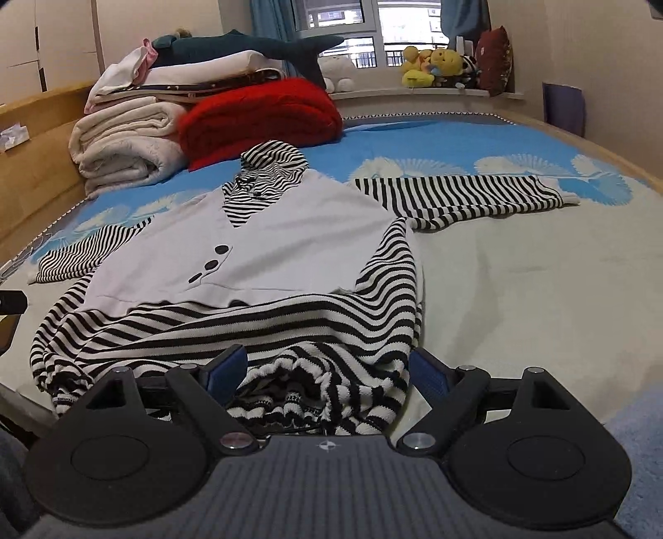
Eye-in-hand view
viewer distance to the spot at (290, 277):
0.34 m
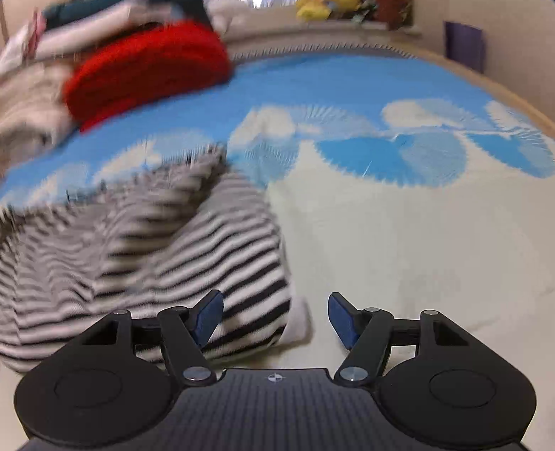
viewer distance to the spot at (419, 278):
0.23 m
